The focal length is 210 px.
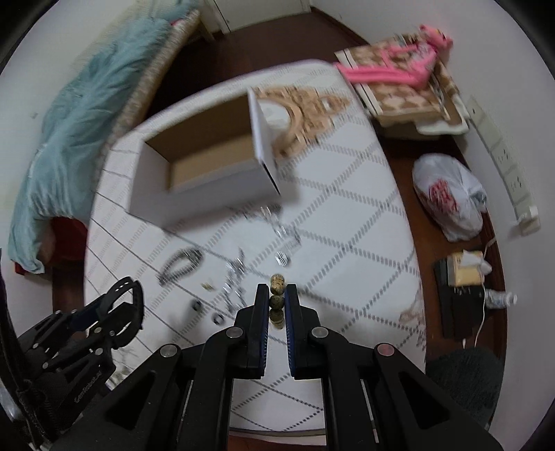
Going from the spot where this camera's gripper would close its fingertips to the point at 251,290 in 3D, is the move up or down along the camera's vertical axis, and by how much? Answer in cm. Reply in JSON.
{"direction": "down", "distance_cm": 2.3}

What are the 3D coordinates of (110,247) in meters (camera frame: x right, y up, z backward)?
(-0.303, -0.021, -0.307)

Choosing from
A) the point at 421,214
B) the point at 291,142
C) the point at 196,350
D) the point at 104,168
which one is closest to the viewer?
the point at 196,350

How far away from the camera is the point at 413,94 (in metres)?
0.473

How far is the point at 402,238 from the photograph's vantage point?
197mm

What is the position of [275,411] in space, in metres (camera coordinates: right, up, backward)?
(0.000, -0.196, -0.179)

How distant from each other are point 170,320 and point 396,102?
0.768 m

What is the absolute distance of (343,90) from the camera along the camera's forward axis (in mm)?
266

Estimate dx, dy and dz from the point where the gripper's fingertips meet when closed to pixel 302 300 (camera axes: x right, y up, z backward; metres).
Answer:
(0.026, -0.029, -0.078)

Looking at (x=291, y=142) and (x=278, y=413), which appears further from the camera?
(x=291, y=142)

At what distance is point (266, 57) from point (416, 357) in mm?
1601

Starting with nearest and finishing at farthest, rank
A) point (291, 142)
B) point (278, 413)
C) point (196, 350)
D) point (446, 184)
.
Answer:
point (196, 350) → point (278, 413) → point (291, 142) → point (446, 184)

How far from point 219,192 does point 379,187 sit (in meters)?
0.176

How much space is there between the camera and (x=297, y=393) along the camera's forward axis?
181 mm

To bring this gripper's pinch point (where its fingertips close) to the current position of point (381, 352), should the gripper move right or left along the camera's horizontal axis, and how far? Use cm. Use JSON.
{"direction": "right", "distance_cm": 3.4}

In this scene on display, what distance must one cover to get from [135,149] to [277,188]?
1.194ft

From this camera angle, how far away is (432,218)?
577 millimetres

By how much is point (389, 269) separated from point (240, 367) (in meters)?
0.183

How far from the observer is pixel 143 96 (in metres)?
0.544

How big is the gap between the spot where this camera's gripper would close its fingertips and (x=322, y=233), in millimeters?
110

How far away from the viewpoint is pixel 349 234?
213 millimetres

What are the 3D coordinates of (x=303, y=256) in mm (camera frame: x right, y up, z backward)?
(28, -21, -219)

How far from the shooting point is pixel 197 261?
0.250 meters

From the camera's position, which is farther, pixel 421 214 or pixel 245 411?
pixel 421 214

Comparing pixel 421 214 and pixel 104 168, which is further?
pixel 421 214

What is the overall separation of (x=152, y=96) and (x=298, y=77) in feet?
2.370

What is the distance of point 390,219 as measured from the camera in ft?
0.673
